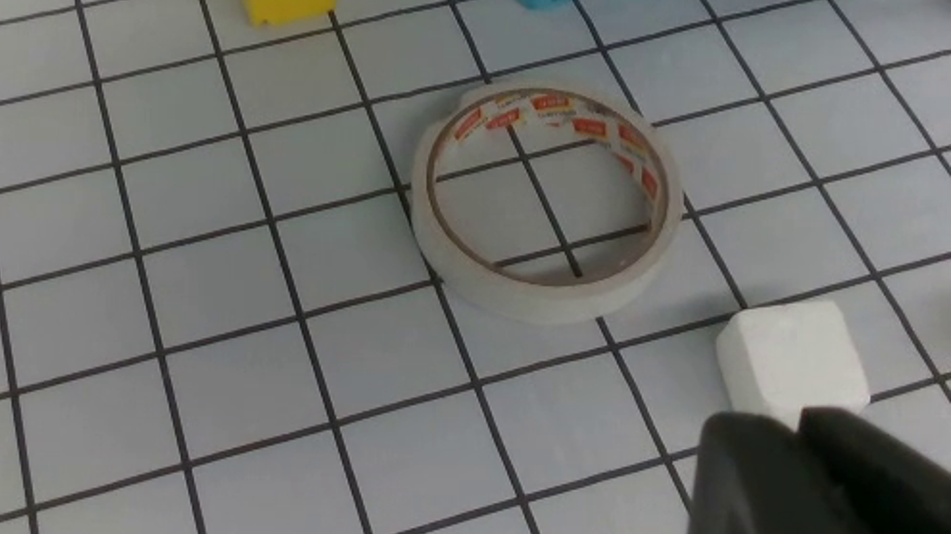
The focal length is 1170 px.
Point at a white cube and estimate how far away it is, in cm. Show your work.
Location: (792, 354)
Opposite edges: (724, 379), (855, 348)
Size in pixels = sqrt((855 - 724)^2 + (379 - 348)^2) = 135 px
Real size: about 4.1 cm
Depth = focal length * real size / size in pixels = 1170 * 4.1 / 135 = 35.5 cm
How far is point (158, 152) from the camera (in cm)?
44.4
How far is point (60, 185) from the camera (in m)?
0.435
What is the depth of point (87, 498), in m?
0.366
